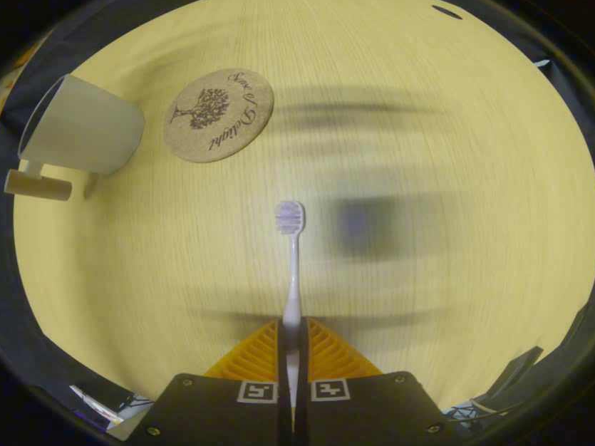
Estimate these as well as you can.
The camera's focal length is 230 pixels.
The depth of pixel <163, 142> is 13.4 centimetres.
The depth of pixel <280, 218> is 12.1 centimetres.
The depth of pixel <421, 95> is 11.7 centimetres.
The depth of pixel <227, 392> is 5.6 centimetres.
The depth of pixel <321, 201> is 12.1 centimetres.
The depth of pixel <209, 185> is 12.9 centimetres.
